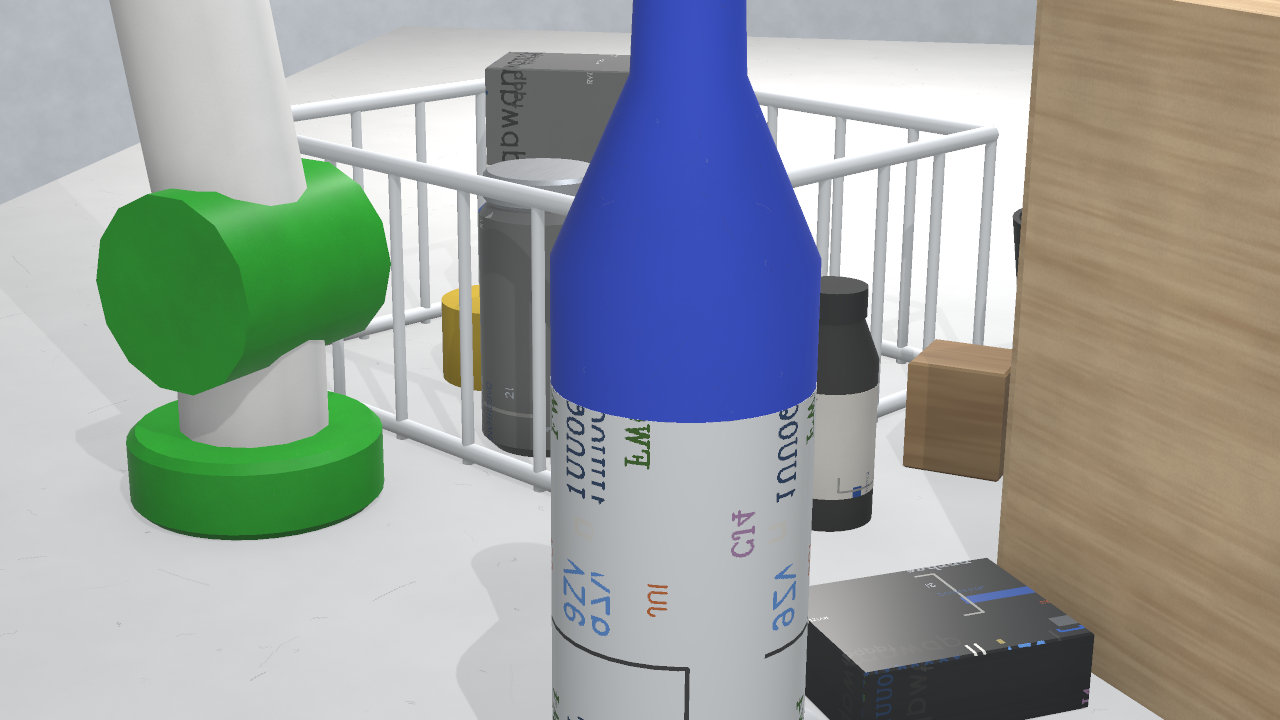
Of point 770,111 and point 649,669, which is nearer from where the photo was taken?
point 649,669

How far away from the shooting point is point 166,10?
76.3 cm

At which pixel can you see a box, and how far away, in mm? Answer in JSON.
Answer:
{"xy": [943, 647], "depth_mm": 639}

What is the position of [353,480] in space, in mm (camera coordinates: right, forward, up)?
(-125, 814, -53)

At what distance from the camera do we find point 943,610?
66.8 cm

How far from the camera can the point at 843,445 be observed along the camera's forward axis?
0.801 m

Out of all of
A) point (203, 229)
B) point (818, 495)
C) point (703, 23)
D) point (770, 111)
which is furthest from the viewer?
point (770, 111)

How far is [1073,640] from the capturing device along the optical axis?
2.129 ft

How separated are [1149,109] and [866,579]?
0.654 ft

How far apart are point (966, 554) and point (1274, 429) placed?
0.725 ft

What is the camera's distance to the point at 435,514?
0.828 metres

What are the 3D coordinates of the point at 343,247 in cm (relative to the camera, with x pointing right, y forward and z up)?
(-12.9, 80.8, 4.9)

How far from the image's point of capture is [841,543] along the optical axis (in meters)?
0.801

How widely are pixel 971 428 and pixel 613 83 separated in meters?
0.279

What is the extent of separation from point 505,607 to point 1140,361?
0.263 meters

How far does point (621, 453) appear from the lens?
502 mm

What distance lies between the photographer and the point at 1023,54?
7.312 ft

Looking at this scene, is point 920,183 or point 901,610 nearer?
point 901,610
